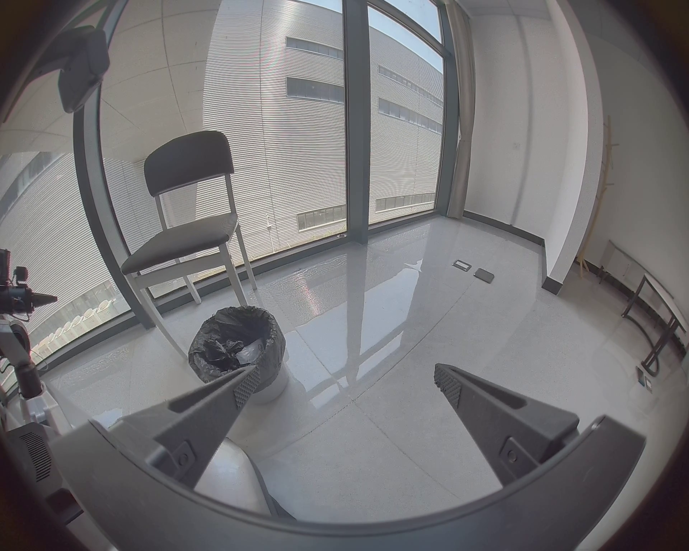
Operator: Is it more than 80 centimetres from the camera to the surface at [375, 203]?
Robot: yes
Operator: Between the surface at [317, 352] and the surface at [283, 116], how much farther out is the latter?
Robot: approximately 16.4 centimetres
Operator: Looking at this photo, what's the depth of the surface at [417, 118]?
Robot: approximately 140.6 centimetres
